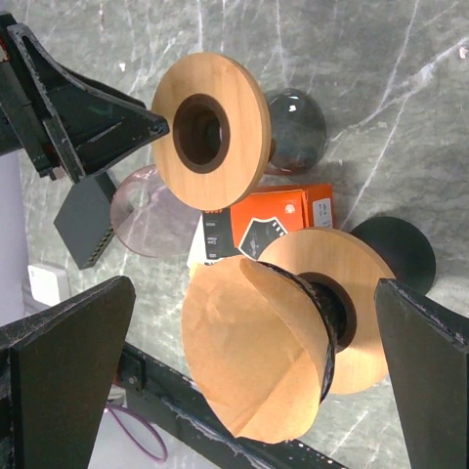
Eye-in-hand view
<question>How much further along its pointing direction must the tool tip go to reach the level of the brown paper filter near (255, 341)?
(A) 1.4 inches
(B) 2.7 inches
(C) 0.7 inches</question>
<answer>C</answer>
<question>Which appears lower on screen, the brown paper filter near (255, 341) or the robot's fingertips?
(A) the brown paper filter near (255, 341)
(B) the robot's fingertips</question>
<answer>A</answer>
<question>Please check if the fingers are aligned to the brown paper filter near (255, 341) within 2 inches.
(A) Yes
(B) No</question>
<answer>B</answer>
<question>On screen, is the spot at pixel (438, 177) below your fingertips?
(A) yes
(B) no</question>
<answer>B</answer>
